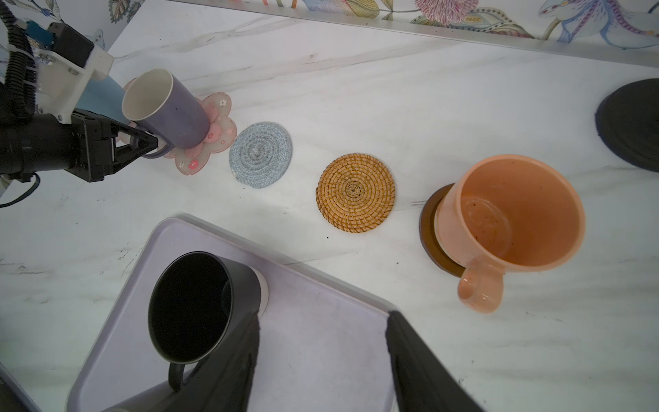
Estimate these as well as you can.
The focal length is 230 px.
What's the camera depth reading for the pink flower coaster at (217, 138) in millimeters?
Answer: 399
How far is the dark brown coaster at (428, 227) from me, looking through this camera in millimeters?
Answer: 281
nearer the camera? the peach cup at (509, 217) or the spot at pixel (359, 63)
Answer: peach cup at (509, 217)
How far away from the viewer does the purple-grey cup at (168, 111) sit in millimeters?
Answer: 324
Which one is less deep in the scene, the spot at pixel (191, 209) or the spot at pixel (447, 353)?
Answer: spot at pixel (447, 353)
